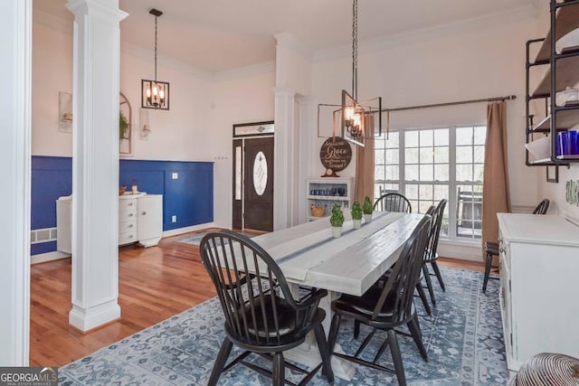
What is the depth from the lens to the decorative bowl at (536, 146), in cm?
250.2
